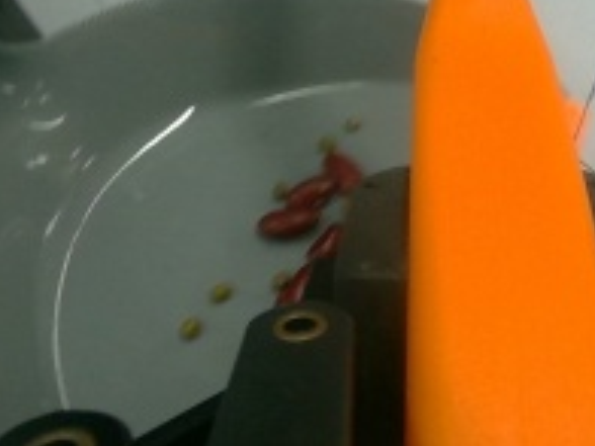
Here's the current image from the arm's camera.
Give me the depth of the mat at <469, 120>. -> Not in this picture.
Please determine how far apart point <22, 168> and the red beans at <302, 213> are. -> 8.1 centimetres.
How much distance lies between point <47, 74> and point <174, 277>, point to point? -> 7.3 centimetres.
